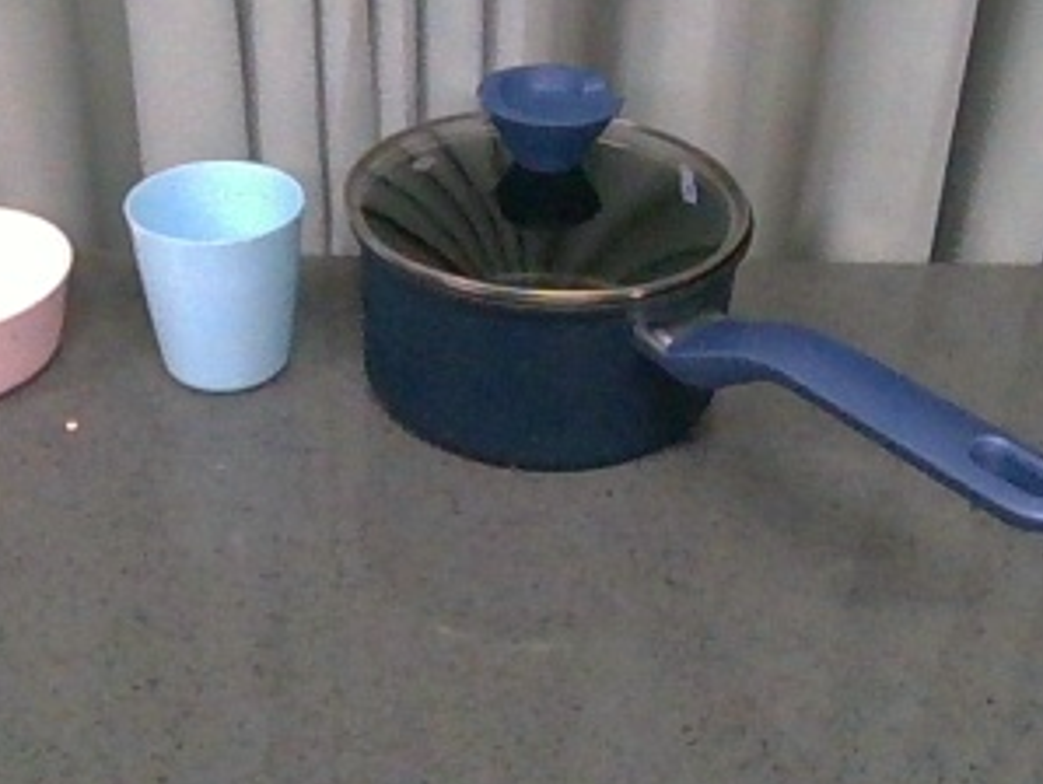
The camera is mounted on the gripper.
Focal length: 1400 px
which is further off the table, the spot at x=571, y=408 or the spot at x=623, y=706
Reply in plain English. It's the spot at x=571, y=408.
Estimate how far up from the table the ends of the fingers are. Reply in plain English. The tips are 272 mm up.
